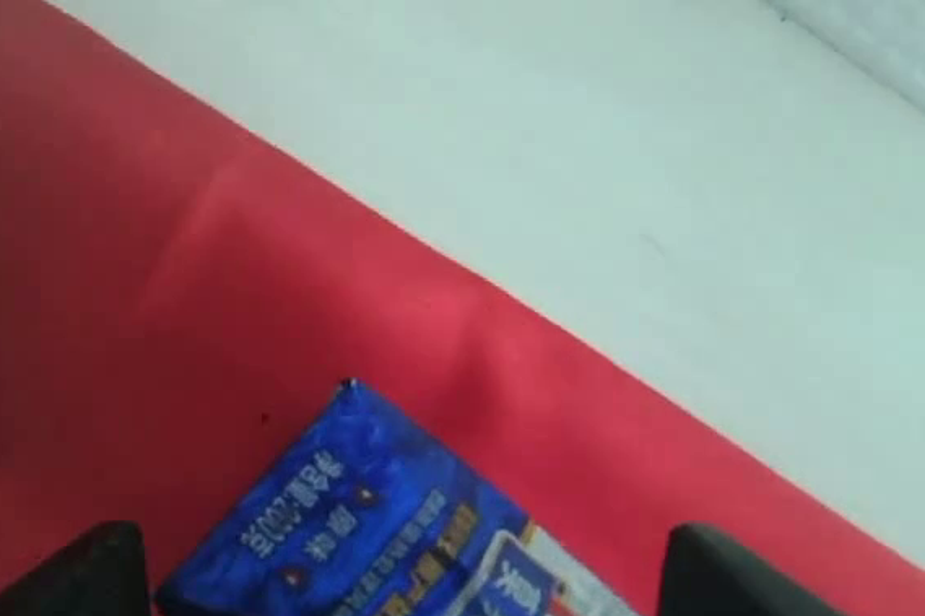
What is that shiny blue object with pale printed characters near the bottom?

It is a product package with Chinese writing on it.

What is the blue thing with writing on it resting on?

A red surface.

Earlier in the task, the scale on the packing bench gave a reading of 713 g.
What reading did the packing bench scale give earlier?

The scale gave a reading of 713 g.

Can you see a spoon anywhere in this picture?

No, no spoon.

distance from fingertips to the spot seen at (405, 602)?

Roughly 0.5 cm

